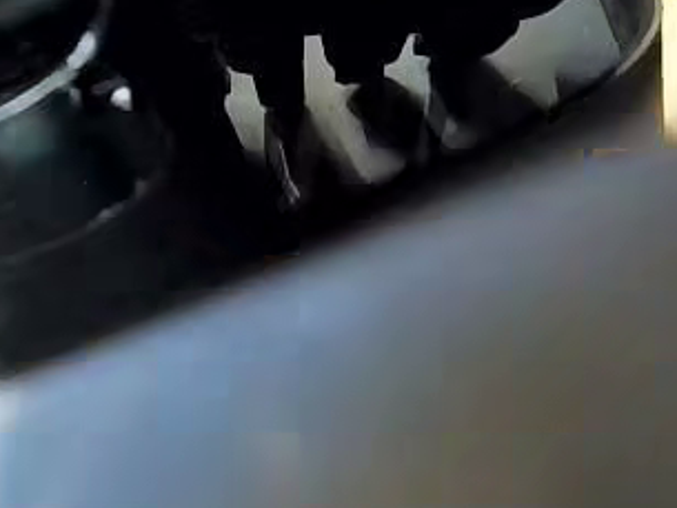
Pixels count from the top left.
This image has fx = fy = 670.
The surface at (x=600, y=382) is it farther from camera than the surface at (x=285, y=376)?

yes

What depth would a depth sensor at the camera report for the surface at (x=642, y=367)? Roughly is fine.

around 4 inches

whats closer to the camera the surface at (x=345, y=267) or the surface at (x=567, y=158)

the surface at (x=345, y=267)

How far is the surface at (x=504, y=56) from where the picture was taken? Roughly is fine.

around 5 inches

